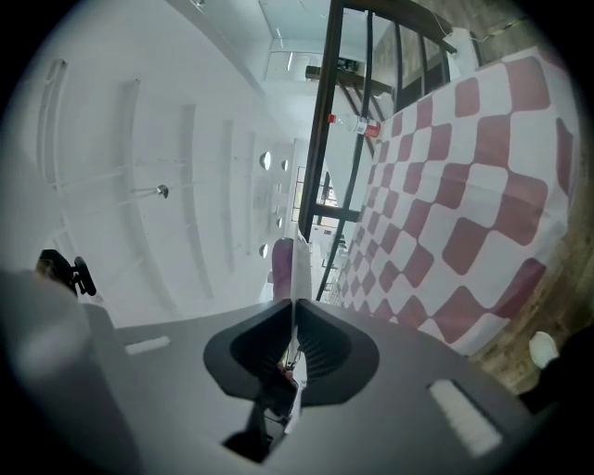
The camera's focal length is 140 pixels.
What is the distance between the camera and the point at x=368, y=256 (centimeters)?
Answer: 50.7 centimeters
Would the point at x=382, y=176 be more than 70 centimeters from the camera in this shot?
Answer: No
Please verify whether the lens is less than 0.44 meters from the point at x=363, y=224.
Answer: No
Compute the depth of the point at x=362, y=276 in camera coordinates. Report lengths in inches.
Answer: 20.8 inches
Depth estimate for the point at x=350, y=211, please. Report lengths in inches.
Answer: 29.2 inches
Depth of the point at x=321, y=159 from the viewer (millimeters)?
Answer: 620 millimeters
